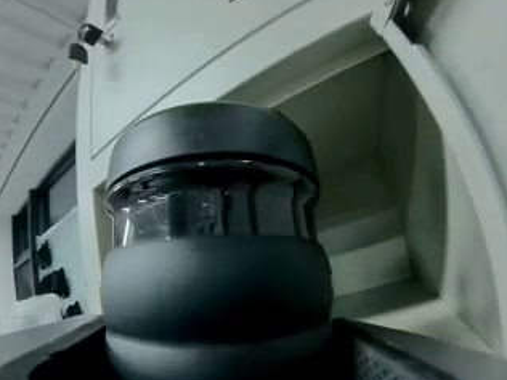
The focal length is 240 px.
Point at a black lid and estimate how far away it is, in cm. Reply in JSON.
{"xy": [196, 130], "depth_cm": 8.4}
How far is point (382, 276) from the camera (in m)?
0.410
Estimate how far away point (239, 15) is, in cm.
14.4
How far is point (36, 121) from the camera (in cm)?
182.1
